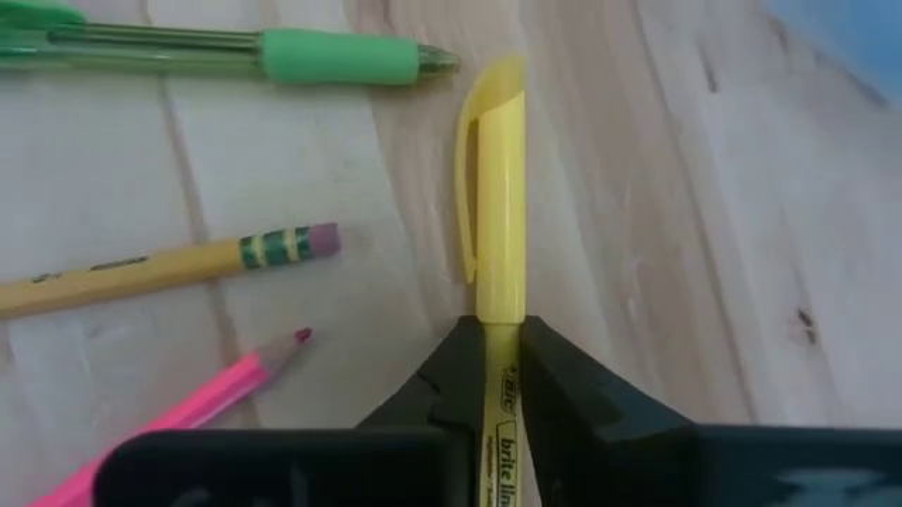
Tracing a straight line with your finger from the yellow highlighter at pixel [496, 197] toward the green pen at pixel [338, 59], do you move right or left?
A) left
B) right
A
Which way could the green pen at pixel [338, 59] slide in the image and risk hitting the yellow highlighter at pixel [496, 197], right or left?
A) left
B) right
B
